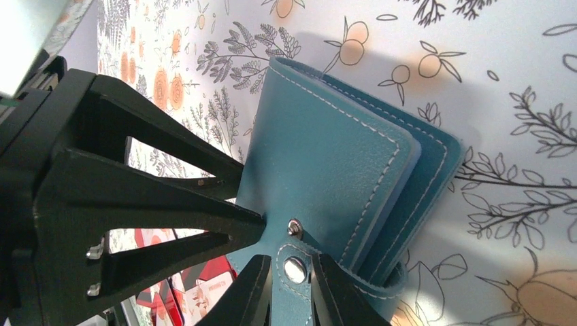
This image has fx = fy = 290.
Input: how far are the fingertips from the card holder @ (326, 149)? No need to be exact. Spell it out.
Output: four centimetres
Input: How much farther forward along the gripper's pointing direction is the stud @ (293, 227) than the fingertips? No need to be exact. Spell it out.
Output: two centimetres
